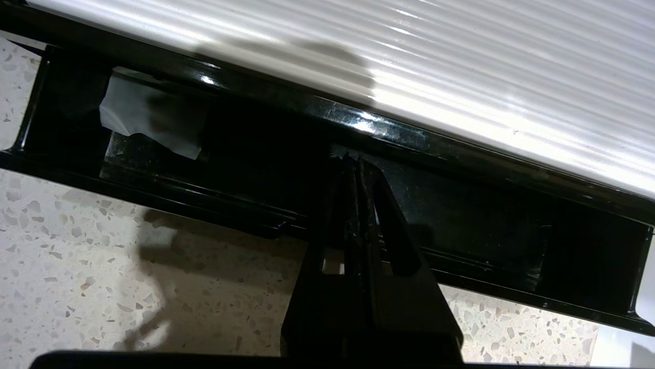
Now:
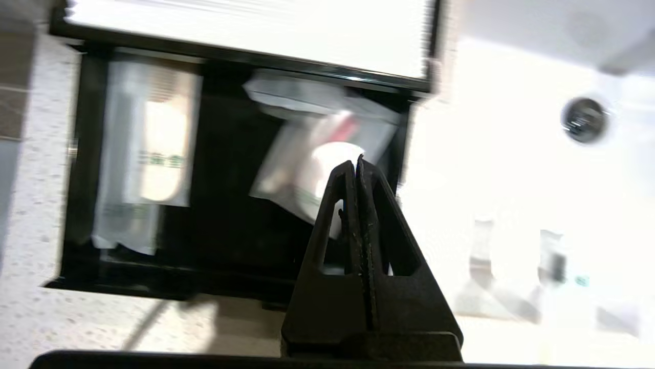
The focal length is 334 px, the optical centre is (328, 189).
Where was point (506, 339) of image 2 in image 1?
out of view
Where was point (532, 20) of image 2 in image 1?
out of view
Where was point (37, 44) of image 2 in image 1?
out of view
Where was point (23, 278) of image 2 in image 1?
out of view
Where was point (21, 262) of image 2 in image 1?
out of view
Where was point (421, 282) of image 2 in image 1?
on the gripper
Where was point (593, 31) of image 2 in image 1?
out of view
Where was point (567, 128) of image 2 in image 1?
out of view
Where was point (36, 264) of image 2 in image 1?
out of view
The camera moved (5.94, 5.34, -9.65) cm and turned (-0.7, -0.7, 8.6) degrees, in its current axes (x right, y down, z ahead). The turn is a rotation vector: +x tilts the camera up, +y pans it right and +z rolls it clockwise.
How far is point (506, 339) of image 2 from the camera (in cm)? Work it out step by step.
Match in image 1: out of view, so can't triangulate
Depth ≈ 26.2 cm
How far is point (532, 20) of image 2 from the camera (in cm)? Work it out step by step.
Match in image 1: out of view, so can't triangulate
Depth ≈ 40.0 cm
